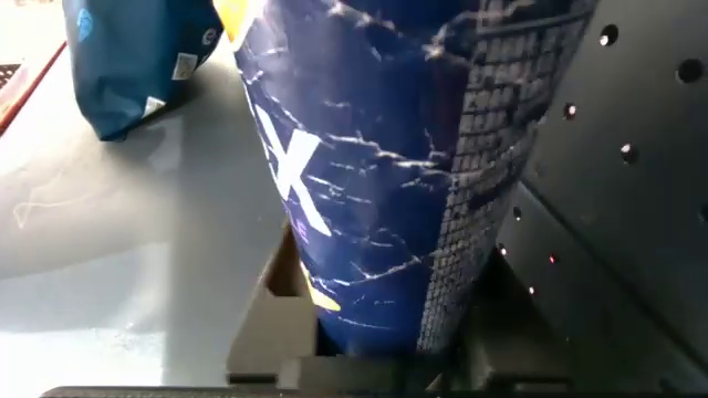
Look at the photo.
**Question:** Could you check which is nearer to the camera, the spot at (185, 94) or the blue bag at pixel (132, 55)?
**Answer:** blue bag at pixel (132, 55)

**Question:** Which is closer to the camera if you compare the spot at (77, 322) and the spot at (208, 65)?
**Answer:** spot at (77, 322)

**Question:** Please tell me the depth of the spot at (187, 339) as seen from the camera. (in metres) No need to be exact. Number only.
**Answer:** 0.16

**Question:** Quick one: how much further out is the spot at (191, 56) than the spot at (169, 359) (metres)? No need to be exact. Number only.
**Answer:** 0.12

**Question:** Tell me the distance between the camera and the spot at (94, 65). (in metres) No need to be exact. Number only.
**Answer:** 0.24

